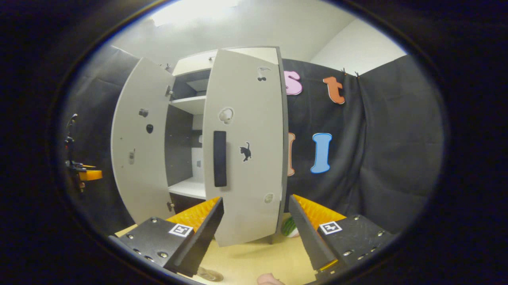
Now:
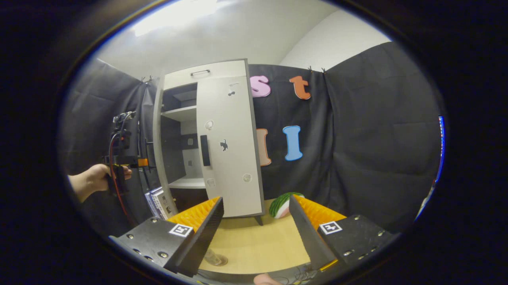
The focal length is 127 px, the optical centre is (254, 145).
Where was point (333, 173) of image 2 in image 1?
[355, 190]
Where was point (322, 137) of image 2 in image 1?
[353, 149]
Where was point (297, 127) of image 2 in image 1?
[329, 135]
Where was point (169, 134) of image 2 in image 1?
[176, 128]
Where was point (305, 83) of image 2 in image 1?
[340, 85]
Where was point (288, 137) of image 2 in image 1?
[317, 145]
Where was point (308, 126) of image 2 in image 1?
[340, 134]
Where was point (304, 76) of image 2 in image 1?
[338, 78]
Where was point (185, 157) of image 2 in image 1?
[194, 156]
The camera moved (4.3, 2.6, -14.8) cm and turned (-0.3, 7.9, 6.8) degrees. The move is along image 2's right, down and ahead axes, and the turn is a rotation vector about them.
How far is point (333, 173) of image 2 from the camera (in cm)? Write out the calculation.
Same point in image 1: (355, 190)
Lens distortion: too large to triangulate
Depth ≈ 103.2 cm
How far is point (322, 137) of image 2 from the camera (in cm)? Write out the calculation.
Same point in image 1: (353, 149)
Lens distortion: too large to triangulate
Depth ≈ 100.5 cm
